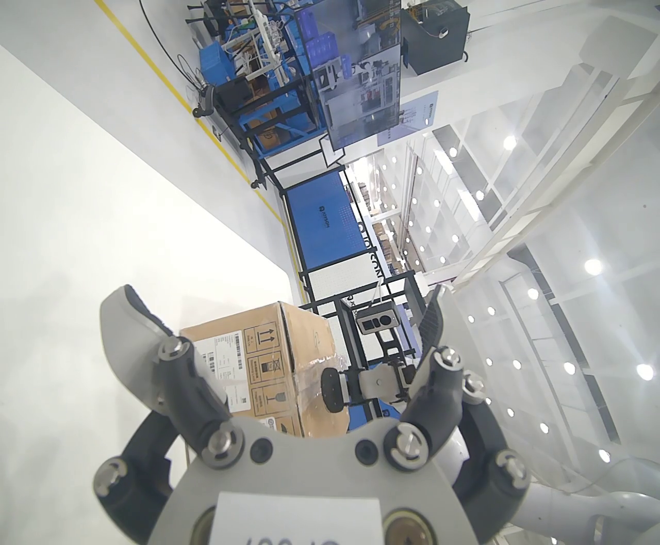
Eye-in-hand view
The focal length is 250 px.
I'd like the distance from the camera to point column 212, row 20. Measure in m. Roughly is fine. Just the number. 2.8
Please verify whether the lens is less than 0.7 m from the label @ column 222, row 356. Yes.
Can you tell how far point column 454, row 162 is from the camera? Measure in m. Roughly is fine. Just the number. 4.7
